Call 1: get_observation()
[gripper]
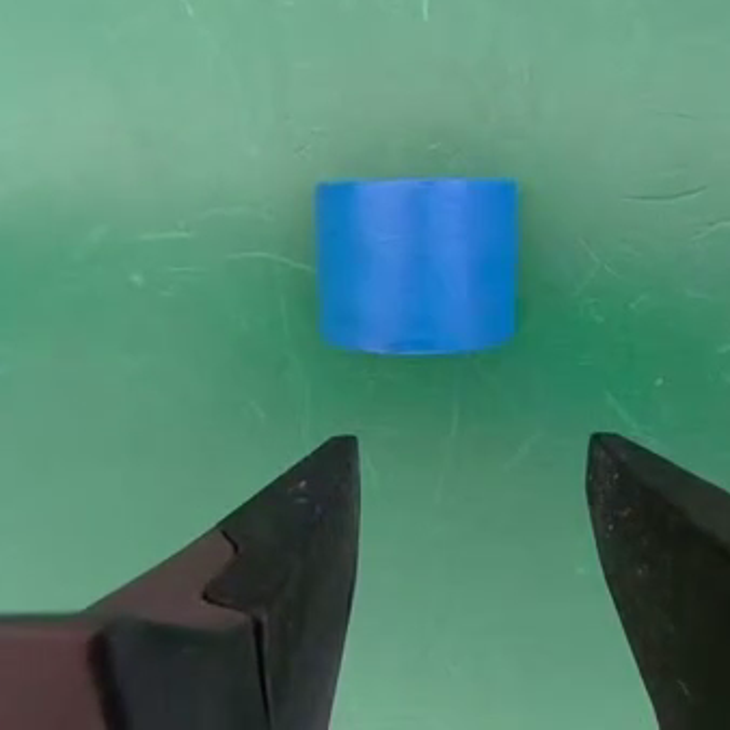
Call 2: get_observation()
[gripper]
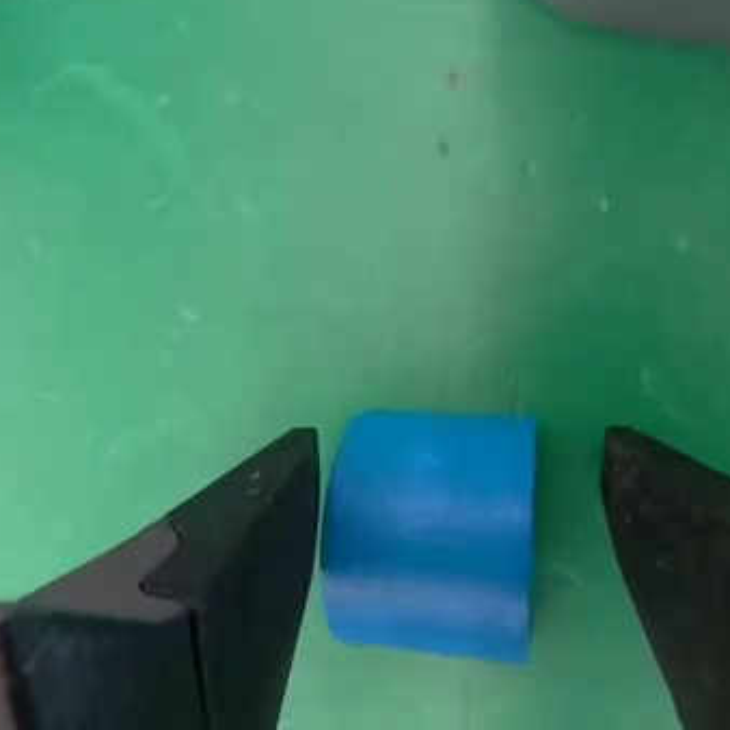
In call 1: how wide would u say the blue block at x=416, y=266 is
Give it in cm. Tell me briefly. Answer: Best guess: 3.4 centimeters.
